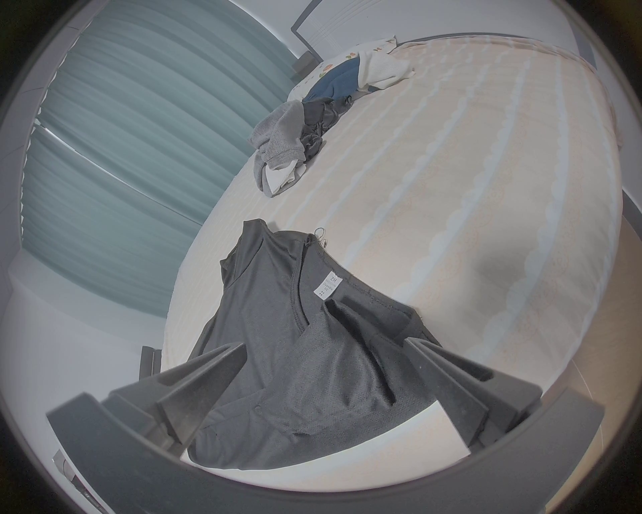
depth from camera for pixel column 336, row 136
Report lengths in millimeters. Answer: About 349 mm
Report the point-to-point distance between pixel column 315, row 136 and pixel column 240, row 271. Report lengths in millimeters. Answer: About 348 mm
What's the camera depth reading for pixel column 411, row 263? Report lengths in millimeters. Answer: About 148 mm
Of pixel column 412, row 243 and pixel column 246, row 328, which is a longer way from the camera? Answer: Pixel column 246, row 328
How long would a straight line from pixel column 246, row 328 to pixel column 336, row 136 be? Report lengths in millimeters. Answer: About 436 mm
Estimate the distance from the camera to pixel column 171, row 223. Report lengths in millimeters. Answer: About 1306 mm
What distance separates pixel column 240, row 271 from the camera? Report lengths in millimeters. Answer: About 339 mm
